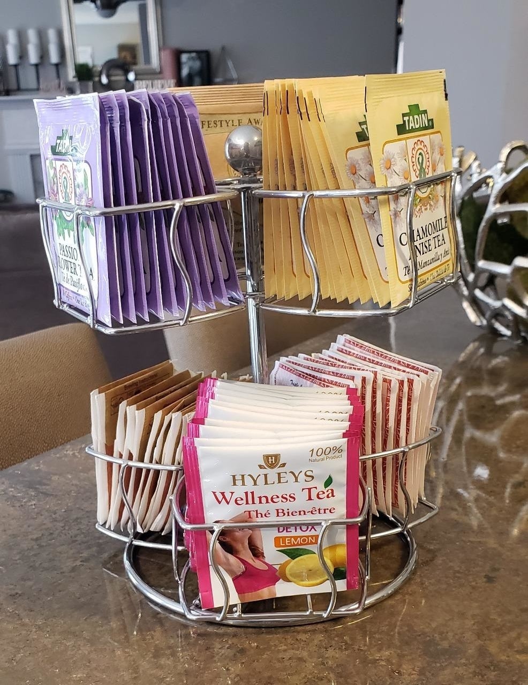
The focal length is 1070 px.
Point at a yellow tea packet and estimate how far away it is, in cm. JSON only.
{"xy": [413, 160], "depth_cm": 37.8}
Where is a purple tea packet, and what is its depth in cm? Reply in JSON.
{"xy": [73, 186], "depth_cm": 38.0}
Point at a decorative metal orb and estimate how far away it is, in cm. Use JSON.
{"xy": [244, 150], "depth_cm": 38.7}
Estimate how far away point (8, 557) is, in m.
0.429
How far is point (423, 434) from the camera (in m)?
0.412
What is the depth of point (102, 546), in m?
0.436
